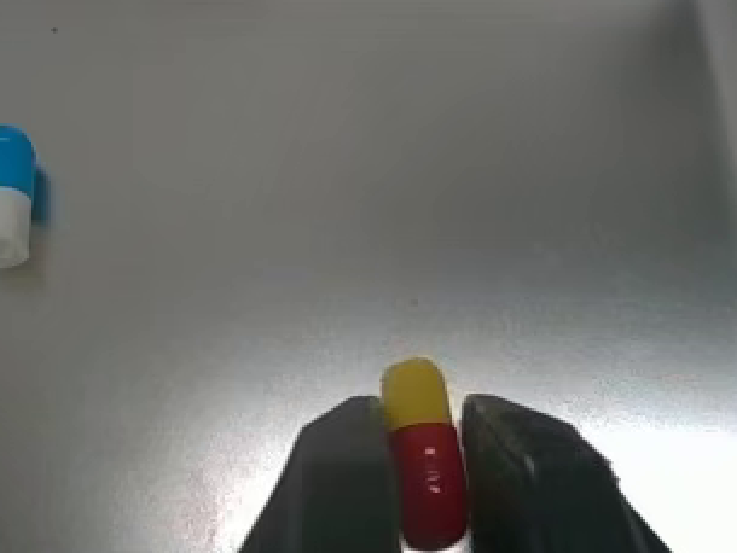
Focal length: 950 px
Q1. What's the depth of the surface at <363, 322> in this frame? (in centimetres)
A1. About 11.3 centimetres from the camera.

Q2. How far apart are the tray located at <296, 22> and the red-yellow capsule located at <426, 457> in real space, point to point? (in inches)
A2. Best guess: 2.8 inches.

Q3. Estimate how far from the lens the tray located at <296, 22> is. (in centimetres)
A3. Close to 13.9 centimetres.

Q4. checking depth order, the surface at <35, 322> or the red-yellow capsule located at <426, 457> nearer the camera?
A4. It looks like the red-yellow capsule located at <426, 457> is nearer.

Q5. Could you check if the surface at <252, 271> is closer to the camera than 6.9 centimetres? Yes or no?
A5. no

